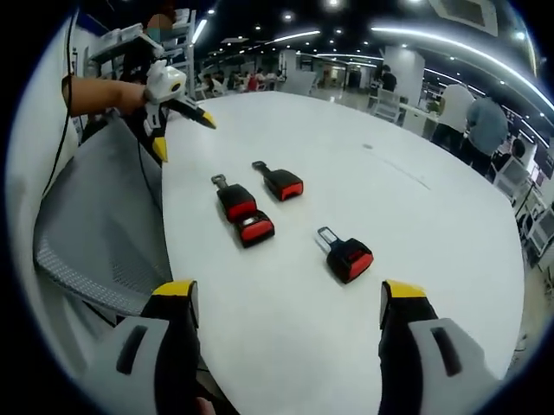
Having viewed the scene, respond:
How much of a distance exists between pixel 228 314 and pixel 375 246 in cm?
24.0

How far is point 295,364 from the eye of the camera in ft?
0.465

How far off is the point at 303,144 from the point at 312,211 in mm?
314

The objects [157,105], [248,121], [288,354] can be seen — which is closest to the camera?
[288,354]

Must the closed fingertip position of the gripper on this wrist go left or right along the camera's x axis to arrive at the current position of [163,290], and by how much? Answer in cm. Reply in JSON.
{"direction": "left", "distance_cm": 6.2}

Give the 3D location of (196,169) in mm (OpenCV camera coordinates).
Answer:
(-218, -97, 430)

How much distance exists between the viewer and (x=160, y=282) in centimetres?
21.3

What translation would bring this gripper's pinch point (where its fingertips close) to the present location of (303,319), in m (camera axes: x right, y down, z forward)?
(0.021, 0.068, 0.059)

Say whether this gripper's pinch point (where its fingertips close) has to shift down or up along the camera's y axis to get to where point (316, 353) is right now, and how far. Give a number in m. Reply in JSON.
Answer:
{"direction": "down", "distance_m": 0.097}

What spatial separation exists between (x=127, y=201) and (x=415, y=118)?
3.515m

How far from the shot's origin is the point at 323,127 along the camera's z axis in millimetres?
718

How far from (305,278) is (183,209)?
0.255m

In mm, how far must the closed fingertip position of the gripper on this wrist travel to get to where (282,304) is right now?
92

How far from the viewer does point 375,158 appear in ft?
1.813

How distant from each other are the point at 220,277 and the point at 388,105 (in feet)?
11.370

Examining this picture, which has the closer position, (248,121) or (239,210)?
(239,210)

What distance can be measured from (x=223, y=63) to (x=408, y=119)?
4.810 m

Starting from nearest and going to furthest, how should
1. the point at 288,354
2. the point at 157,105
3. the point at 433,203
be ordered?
the point at 288,354 < the point at 157,105 < the point at 433,203

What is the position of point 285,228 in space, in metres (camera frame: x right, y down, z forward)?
(0.005, 0.034, 0.296)

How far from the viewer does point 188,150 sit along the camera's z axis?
20.44 inches

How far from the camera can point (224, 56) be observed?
3.705 m

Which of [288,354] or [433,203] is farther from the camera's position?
[433,203]

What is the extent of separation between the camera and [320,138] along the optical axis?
620 millimetres

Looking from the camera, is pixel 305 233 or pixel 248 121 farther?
pixel 248 121

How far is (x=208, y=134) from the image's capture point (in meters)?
0.630

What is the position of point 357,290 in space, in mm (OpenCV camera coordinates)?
(99, 111, 212)

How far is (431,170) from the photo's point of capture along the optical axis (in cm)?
54.0
